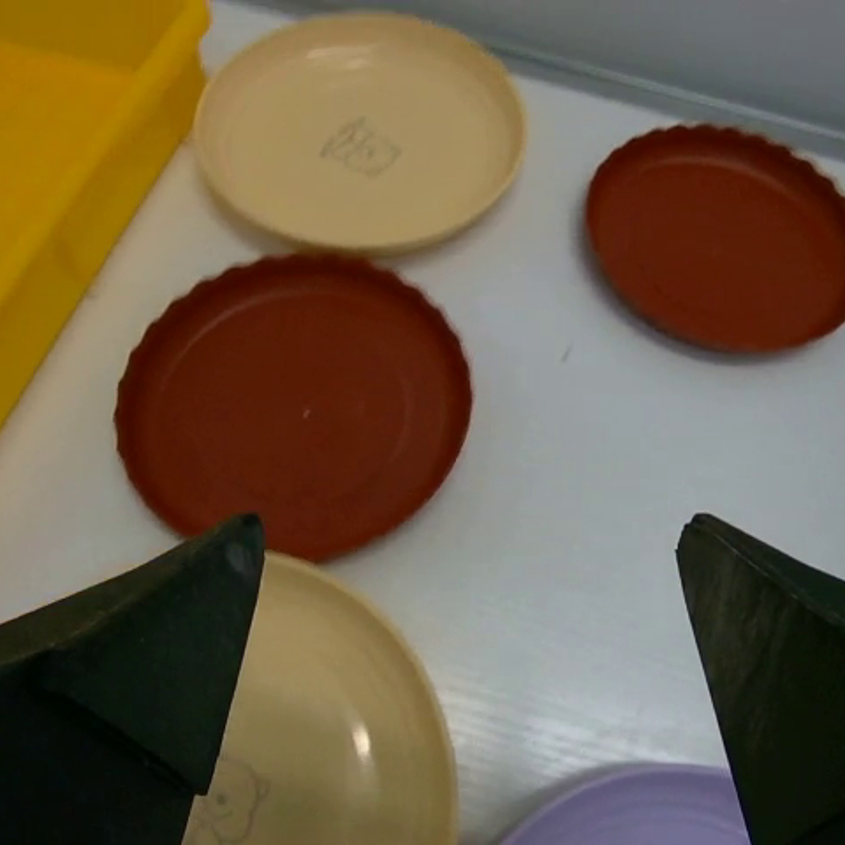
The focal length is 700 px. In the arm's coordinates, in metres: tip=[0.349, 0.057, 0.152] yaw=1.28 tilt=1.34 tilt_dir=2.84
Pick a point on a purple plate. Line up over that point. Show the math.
Purple plate: pixel (648, 801)
Spot straight below the gripper: (453, 666)
Gap right in the picture: about 0.079 m
Gap up in the picture: about -0.054 m
Picture right, in the arm's axes = (cos(yaw), sin(yaw)) = (cos(1.28), sin(1.28)) = (0.287, 0.958)
Picture up, in the arm's axes = (-sin(yaw), cos(yaw)) = (-0.958, 0.287)
Move = gap right * picture right + gap up * picture up = 0.079 * (0.287, 0.958) + (-0.054) * (-0.958, 0.287) = (0.074, 0.060) m
New position = tip + move = (0.349, 0.057) + (0.074, 0.060) = (0.423, 0.117) m
Distance to move = sqrt(0.074^2 + 0.060^2) = 0.095 m
Lined up already (within 0.02 m)? 0.095 >= 0.02, so no
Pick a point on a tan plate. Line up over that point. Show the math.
Tan plate: pixel (358, 132)
Spot straight below the gripper: (453, 666)
Gap right in the picture: about -0.064 m
Gap up in the picture: about 0.325 m
Picture right, in the arm's axes = (cos(yaw), sin(yaw)) = (cos(1.28), sin(1.28)) = (0.287, 0.958)
Picture up, in the arm's axes = (-sin(yaw), cos(yaw)) = (-0.958, 0.287)
Move = gap right * picture right + gap up * picture up = -0.064 * (0.287, 0.958) + 0.325 * (-0.958, 0.287) = (-0.330, 0.032) m
New position = tip + move = (0.349, 0.057) + (-0.330, 0.032) = (0.019, 0.089) m
Distance to move = sqrt((-0.330)^2 + 0.032^2) = 0.332 m
Lined up already (within 0.02 m)? 0.332 >= 0.02, so no
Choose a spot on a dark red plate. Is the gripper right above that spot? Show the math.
Dark red plate: pixel (296, 395)
Spot straight below the gripper: (453, 666)
Gap right in the picture: about -0.082 m
Gap up in the picture: about 0.134 m
Picture right, in the arm's axes = (cos(yaw), sin(yaw)) = (cos(1.28), sin(1.28)) = (0.287, 0.958)
Picture up, in the arm's axes = (-sin(yaw), cos(yaw)) = (-0.958, 0.287)
Move = gap right * picture right + gap up * picture up = -0.082 * (0.287, 0.958) + 0.134 * (-0.958, 0.287) = (-0.152, -0.040) m
New position = tip + move = (0.349, 0.057) + (-0.152, -0.040) = (0.197, 0.017) m
Distance to move = sqrt((-0.152)^2 + (-0.040)^2) = 0.157 m
Lined up (within 0.02 m)? 0.157 >= 0.02, so no
